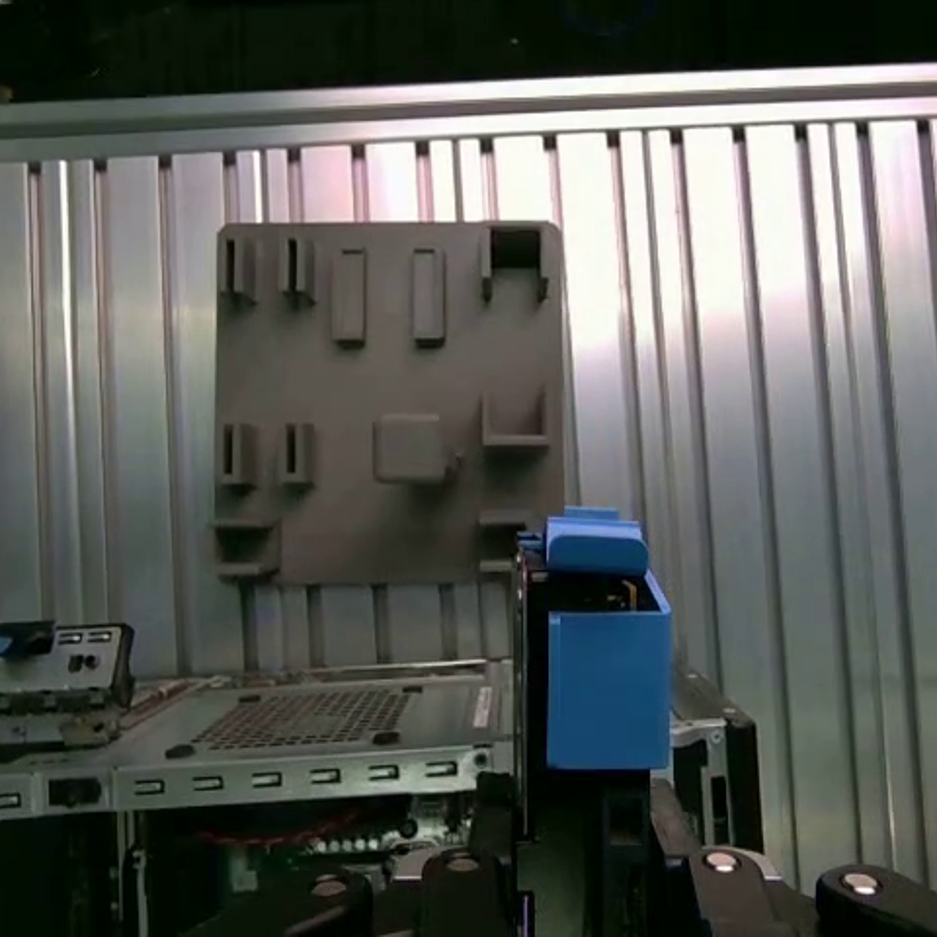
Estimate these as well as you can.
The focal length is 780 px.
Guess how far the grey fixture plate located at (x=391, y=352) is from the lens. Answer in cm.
I'd say 45.9 cm.
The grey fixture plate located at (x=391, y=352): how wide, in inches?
Approximately 8.0 in.
